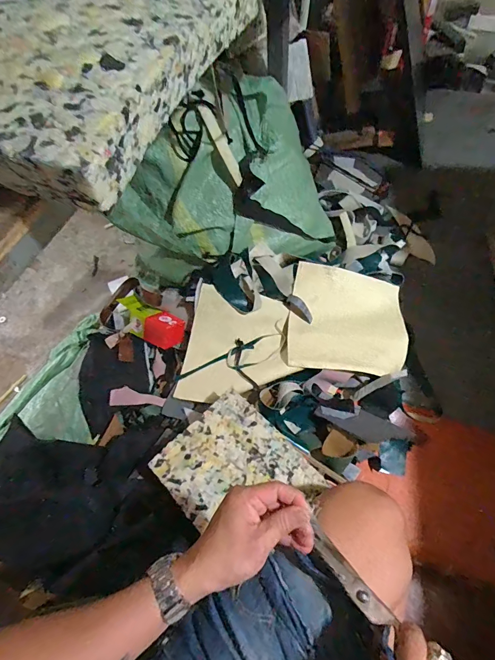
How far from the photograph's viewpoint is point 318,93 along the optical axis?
112.6 cm

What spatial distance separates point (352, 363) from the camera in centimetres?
75.8

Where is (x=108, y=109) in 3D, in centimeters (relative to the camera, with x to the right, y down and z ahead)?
(-11.3, -18.0, 29.7)

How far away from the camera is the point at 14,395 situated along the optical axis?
0.870m

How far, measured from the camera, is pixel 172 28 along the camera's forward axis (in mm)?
350

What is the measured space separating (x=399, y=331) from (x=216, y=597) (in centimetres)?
64.0

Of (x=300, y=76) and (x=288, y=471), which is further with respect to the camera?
(x=300, y=76)

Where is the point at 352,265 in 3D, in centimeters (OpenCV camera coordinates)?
(26.1, -15.9, 90.5)

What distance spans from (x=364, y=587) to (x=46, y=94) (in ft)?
1.825

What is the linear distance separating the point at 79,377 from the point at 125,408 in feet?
0.409

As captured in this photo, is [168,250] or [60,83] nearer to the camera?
[60,83]

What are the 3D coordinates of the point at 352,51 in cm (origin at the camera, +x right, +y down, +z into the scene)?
(30.8, -81.2, 106.3)

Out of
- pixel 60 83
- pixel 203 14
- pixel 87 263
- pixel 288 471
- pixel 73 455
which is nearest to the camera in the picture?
pixel 60 83

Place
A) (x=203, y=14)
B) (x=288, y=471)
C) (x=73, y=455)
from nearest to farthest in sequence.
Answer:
(x=203, y=14) < (x=288, y=471) < (x=73, y=455)

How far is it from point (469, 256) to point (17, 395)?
3.927ft

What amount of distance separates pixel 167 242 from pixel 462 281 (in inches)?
30.30

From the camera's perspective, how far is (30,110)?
29.0 centimetres

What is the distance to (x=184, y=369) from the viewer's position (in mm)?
804

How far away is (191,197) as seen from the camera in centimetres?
74.1

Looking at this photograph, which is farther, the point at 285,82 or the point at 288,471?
the point at 285,82

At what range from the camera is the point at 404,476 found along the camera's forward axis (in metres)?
0.718

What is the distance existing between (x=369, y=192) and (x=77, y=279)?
913 mm

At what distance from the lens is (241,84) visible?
29.08 inches
